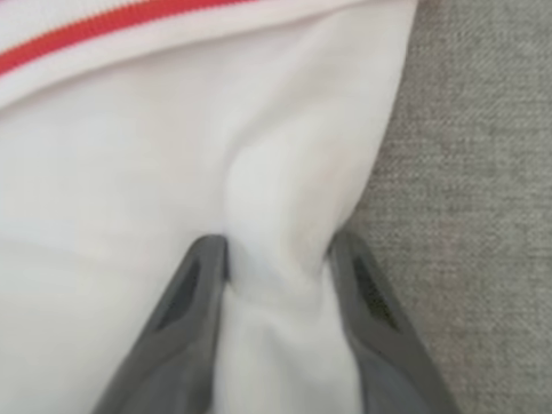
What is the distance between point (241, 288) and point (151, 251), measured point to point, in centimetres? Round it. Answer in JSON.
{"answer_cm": 2}
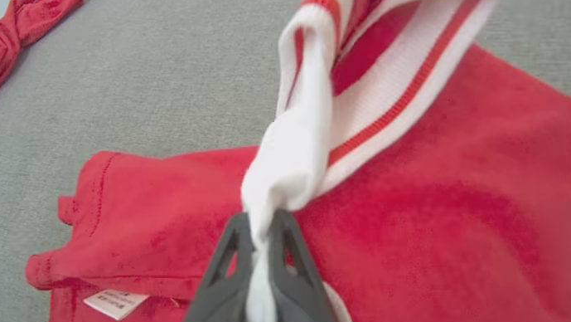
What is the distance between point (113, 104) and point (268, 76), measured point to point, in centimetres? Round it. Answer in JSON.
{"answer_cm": 14}
